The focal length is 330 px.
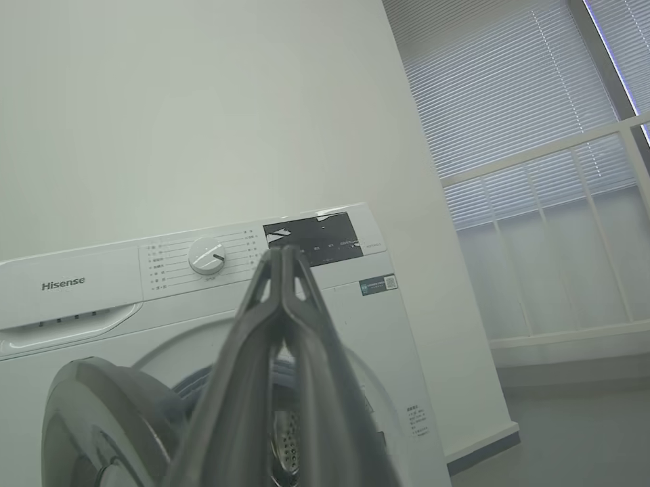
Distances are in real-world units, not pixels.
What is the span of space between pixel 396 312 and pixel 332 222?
18.2 centimetres

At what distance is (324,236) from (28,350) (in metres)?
0.445

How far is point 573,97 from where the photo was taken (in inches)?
65.62

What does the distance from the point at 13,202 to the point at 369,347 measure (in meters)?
1.111

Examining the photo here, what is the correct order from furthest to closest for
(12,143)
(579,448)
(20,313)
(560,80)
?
(560,80) > (579,448) > (12,143) > (20,313)

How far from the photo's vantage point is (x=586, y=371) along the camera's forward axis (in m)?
1.718

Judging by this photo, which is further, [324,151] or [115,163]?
[324,151]

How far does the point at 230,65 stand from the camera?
1188 mm

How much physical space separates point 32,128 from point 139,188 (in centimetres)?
38.7

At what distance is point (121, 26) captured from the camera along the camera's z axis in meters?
1.091

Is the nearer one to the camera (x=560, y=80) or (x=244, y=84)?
(x=244, y=84)

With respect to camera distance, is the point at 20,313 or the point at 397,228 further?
the point at 397,228

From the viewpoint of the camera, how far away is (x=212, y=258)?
1.574 ft

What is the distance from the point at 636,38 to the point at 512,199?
2.949ft

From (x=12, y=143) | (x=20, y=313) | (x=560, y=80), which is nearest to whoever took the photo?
(x=20, y=313)

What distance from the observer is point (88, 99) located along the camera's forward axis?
1.017 metres

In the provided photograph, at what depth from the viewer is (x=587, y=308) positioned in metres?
1.742

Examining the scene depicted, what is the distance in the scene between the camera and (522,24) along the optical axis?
1724 millimetres

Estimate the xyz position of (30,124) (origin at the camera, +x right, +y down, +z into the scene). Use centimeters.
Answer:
(-93.6, -37.9, 94.9)

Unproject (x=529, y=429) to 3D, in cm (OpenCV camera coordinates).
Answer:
(79.9, 73.1, 135.2)

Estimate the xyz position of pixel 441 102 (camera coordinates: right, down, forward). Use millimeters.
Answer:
(669, -814, 1938)

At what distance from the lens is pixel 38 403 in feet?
1.278

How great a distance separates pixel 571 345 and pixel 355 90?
5.489ft
